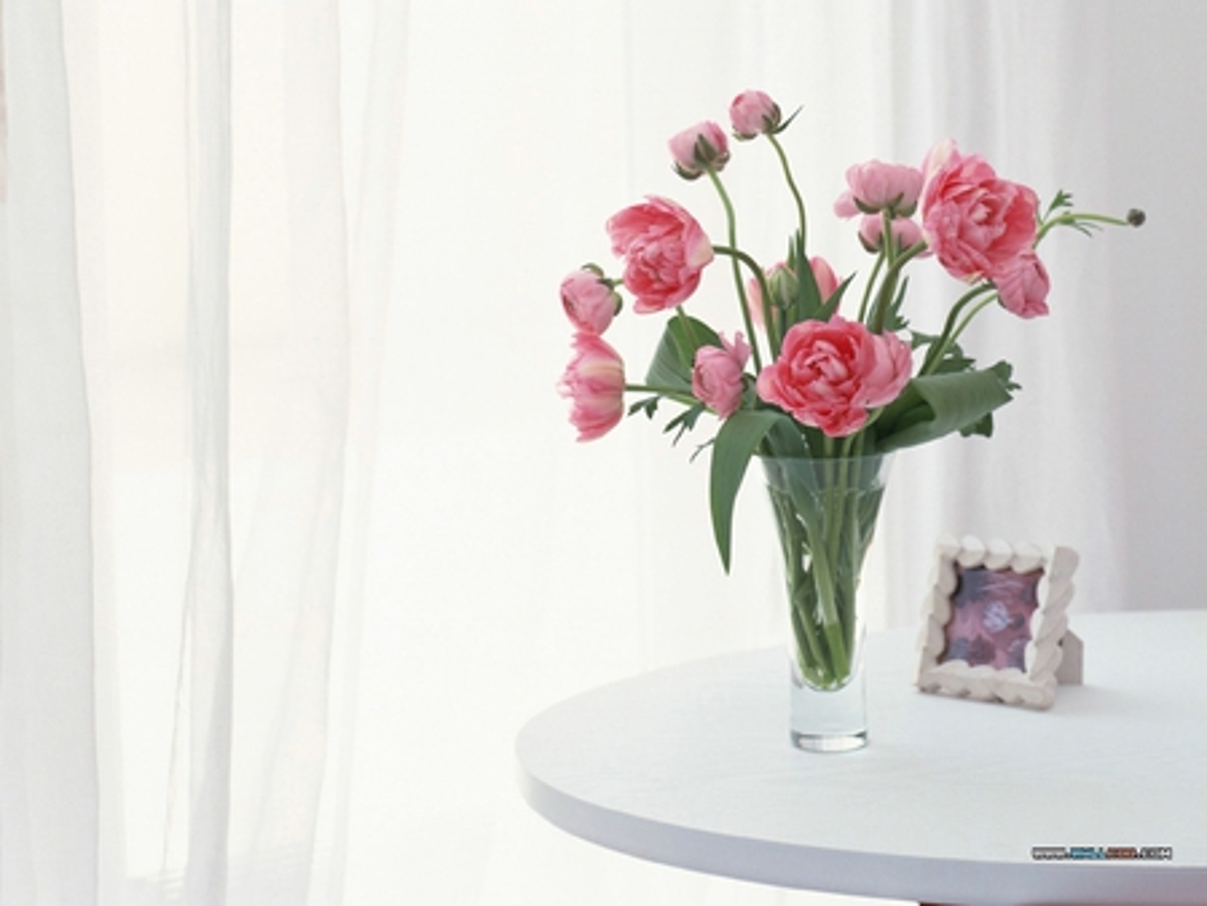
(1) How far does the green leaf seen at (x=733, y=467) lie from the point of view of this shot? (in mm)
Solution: around 1736 mm
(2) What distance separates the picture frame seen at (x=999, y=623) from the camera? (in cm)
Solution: around 197.6 cm
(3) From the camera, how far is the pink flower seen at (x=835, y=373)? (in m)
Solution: around 1.688 m
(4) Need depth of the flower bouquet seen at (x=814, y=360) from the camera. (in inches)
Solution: around 66.7 in
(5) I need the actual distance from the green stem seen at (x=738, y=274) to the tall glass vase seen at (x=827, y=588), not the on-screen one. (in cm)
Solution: around 23.9 cm
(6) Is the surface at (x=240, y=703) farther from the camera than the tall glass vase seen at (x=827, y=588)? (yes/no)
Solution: yes
